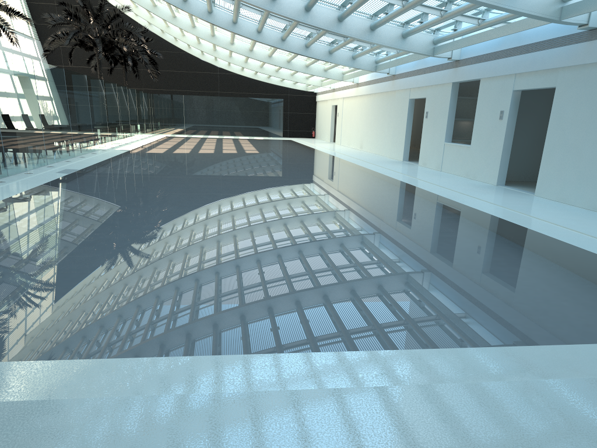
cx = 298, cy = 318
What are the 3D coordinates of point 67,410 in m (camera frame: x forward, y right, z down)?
(2.69, -1.22, 0.49)

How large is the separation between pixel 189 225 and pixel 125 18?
3457 centimetres

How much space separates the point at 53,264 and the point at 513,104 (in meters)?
11.6

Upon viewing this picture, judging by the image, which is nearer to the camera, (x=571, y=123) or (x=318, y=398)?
(x=318, y=398)

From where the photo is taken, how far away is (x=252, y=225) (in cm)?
761

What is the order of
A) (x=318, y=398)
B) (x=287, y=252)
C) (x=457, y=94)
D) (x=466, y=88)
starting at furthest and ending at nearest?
(x=466, y=88) > (x=457, y=94) > (x=287, y=252) > (x=318, y=398)

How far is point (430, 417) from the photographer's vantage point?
274 cm

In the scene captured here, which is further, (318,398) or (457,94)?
(457,94)

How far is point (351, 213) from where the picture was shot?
29.1 feet

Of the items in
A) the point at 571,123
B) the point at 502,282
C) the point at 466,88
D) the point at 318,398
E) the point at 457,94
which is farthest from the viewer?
the point at 466,88

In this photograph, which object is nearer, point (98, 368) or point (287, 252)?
point (98, 368)

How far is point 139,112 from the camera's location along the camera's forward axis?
1187 inches

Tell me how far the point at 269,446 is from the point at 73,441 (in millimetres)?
941

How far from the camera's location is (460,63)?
49.2 ft

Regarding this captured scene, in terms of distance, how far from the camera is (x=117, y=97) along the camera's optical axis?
2387 centimetres

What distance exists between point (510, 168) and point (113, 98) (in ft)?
58.1

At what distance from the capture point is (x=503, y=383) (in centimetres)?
313

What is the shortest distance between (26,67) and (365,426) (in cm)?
1424

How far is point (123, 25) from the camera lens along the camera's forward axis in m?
24.9

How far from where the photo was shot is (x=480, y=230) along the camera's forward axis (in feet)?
25.7

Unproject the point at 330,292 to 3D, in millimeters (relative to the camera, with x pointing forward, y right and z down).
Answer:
(4800, 300, -246)

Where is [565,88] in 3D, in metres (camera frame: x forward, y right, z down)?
(10.45, 5.48, -4.72)

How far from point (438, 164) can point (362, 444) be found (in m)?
15.9
